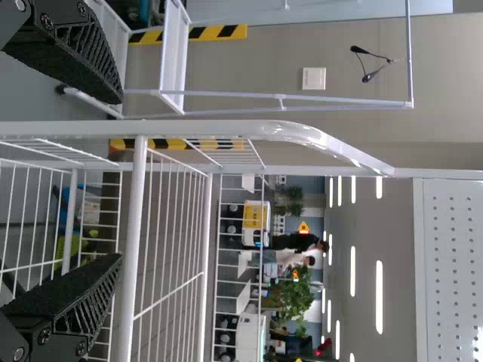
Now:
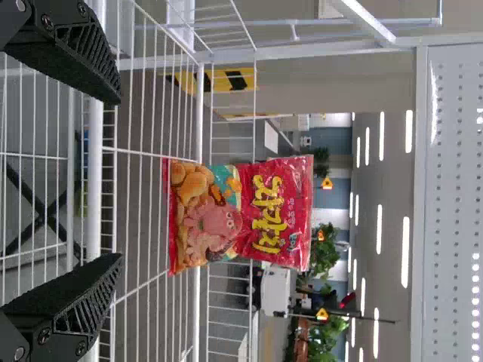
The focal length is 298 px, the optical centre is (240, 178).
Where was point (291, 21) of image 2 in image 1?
[280, 96]
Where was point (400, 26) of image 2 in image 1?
[377, 106]
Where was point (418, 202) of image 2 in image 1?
[420, 326]
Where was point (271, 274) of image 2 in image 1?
[246, 322]
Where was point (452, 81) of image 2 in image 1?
[445, 212]
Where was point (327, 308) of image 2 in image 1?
[303, 357]
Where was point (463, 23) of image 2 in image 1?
[429, 104]
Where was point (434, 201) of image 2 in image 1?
[435, 326]
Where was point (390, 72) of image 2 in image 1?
[368, 142]
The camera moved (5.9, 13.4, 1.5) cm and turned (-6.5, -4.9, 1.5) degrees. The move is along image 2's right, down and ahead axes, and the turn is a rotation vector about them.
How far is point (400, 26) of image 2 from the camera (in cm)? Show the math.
Match in image 1: (377, 106)
Lens distortion: small
Without the rotation = (377, 106) rotated by (6.5, 4.9, -1.5) degrees = (412, 61)
Parallax in y = 61 - 26 = 35 px
Pixels from centre = 61 - 178 = -117 px
Depth = (focal length · move down - pixels from centre · move ahead) / parallax = (298 · 13.4 - (-117) · 1.5) / 35 = (3993.2 - (-175.5)) / 35 = 4168.7 / 35 = 119.1 cm
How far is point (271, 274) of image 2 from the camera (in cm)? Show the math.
Match in image 1: (246, 322)
Lens distortion: small
Without the rotation = (246, 322) rotated by (6.5, 4.9, -1.5) degrees = (274, 282)
Parallax in y = 282 - 274 = 8 px, too small to triangulate
Depth ≈ 474.3 cm
